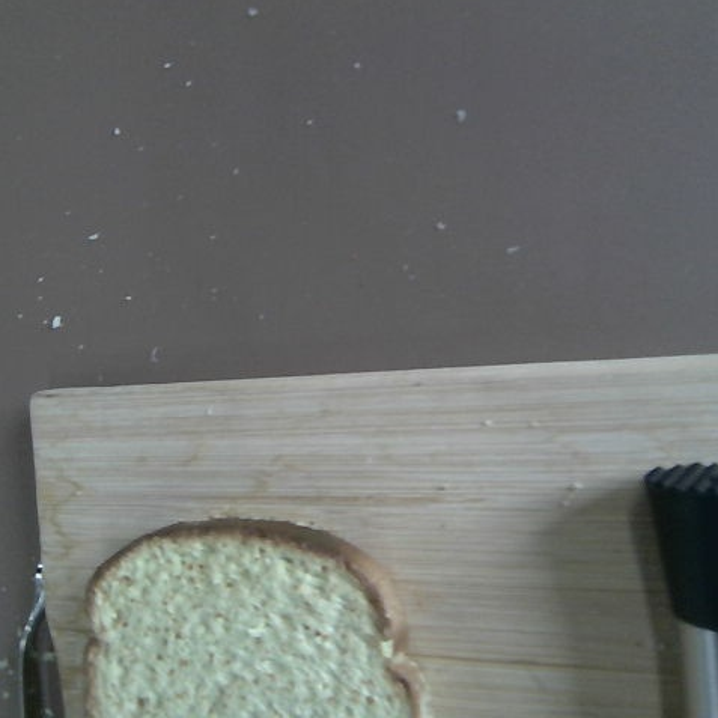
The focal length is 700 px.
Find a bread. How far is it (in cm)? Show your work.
Location: (223, 619)
Endpoints: (91, 618), (401, 618)
Size in the image = 401 - 91 = 310 px
Actual size ≈ 10.0 cm
Distance = focal length · actual size / size in the image = 700 · 10.0 / 310 = 22.6 cm
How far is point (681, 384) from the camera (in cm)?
19.2
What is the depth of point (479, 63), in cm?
22.5
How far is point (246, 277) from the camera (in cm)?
24.8
